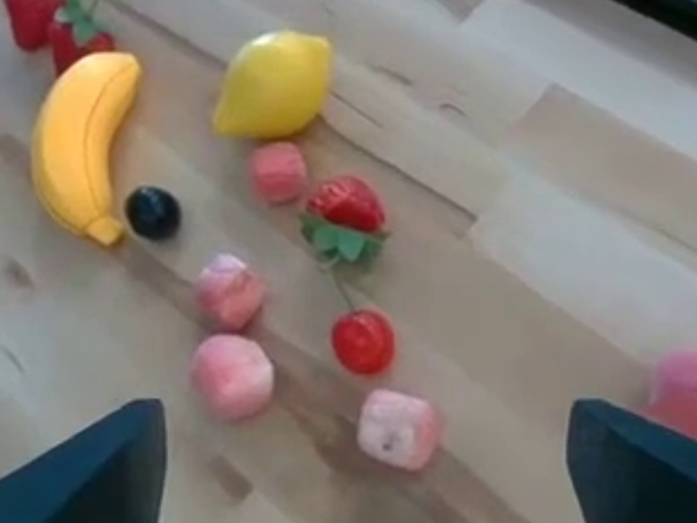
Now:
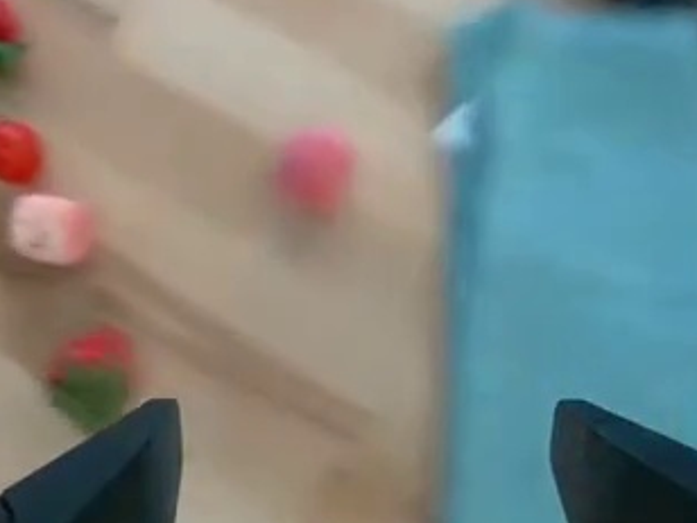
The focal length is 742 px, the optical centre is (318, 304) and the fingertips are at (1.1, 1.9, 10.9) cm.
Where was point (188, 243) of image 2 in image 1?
[537, 460]
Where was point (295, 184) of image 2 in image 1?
[668, 412]
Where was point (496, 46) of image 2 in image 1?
out of view
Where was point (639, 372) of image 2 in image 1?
out of view
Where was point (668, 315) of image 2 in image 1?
out of view
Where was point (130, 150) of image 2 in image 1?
[479, 351]
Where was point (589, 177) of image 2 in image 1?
out of view
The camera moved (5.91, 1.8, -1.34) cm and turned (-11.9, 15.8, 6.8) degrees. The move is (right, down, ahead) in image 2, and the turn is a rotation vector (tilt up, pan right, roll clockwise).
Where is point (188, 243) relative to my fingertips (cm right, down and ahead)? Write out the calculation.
Same point in image 1: (537, 460)
Lens distortion: small
Without the rotation = (537, 460) rotated by (11.9, -15.8, -6.8) degrees = (331, 286)
Disparity in x = 331 - 188 = 143 px
Pixels from centre = 331 - 318 = 13 px
Depth = (focal length * move right - pixels from centre * move ahead) / disparity = (742 * 5.91 - 13 * (-1.34)) / 143 = (4385.22 - (-17.42)) / 143 = 4402.64 / 143 = 30.8 cm
Right of the camera = (x - centre x) * depth / focal length = (188 - 318) * 30.8 / 742 = -5.4 cm
Down from the camera = (y - centre y) * depth / focal length = (243 - 304) * 30.8 / 742 = -2.5 cm
Offset = (right, down, depth) - fingertips = (-5.4, -2.5, 30.8) - (1.1, 1.9, 10.9) = (-6.5, -4.4, 19.9) cm
Would closing now pinch that exact spot? no
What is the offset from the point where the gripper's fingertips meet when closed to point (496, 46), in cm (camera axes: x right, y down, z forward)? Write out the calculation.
Same point in image 1: out of view, so can't triangulate
Estimated depth ~ 30.6 cm
Right of the camera = (x - centre x) * depth / focal length = (496 - 318) * 30.6 / 742 = 7.3 cm
Down from the camera = (y - centre y) * depth / focal length = (46 - 304) * 30.6 / 742 = -10.6 cm
Offset = (right, down, depth) - fingertips = (7.3, -10.6, 30.6) - (1.1, 1.9, 10.9) = (6.2, -12.5, 19.7) cm
Would closing now pinch that exact spot? no
